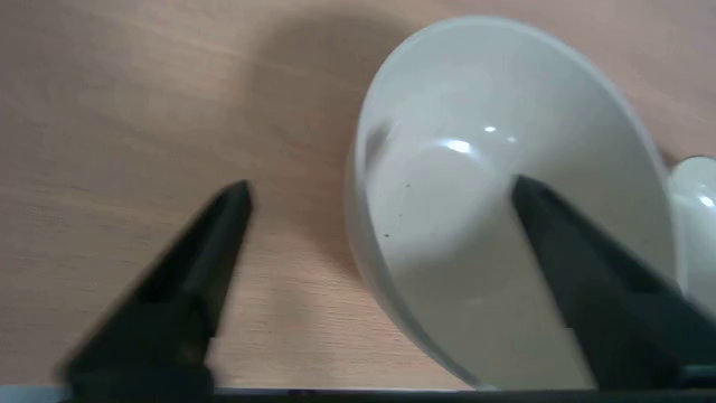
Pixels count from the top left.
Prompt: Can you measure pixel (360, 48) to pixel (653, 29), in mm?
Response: 280

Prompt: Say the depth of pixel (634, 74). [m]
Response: 0.263

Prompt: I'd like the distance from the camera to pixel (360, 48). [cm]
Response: 17.6

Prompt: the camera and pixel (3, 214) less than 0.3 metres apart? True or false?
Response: true

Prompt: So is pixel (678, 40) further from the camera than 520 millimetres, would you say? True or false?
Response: false

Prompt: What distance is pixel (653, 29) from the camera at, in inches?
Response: 11.7

